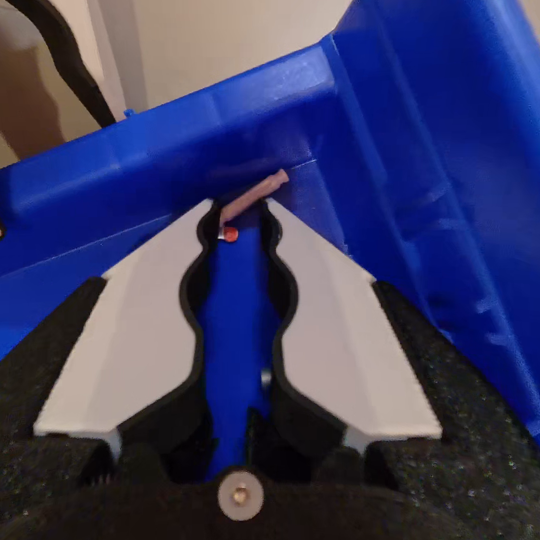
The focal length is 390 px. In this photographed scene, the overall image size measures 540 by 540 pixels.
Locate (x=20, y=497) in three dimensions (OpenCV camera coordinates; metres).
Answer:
(-0.035, 0.031, 0.054)

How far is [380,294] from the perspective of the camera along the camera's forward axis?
3.68 inches

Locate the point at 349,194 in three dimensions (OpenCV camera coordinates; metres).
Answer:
(0.025, -0.025, 0.128)

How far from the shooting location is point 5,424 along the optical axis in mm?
62

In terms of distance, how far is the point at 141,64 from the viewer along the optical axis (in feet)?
0.52

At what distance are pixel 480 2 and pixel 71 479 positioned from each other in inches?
3.48

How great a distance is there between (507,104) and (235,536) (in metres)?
0.07

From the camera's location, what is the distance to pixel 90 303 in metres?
0.09

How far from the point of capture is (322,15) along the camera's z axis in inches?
6.10

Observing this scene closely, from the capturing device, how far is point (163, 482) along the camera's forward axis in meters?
0.06

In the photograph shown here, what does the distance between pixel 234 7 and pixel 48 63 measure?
0.08 metres

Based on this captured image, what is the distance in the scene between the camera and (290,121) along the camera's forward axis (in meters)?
0.11

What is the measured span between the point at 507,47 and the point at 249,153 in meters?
0.08

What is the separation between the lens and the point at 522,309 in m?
0.07

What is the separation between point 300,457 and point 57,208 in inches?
4.81

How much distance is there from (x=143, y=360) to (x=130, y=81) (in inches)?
5.22

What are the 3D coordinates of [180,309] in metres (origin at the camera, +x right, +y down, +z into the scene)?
(-0.020, 0.008, 0.086)

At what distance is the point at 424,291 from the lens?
10.0 centimetres
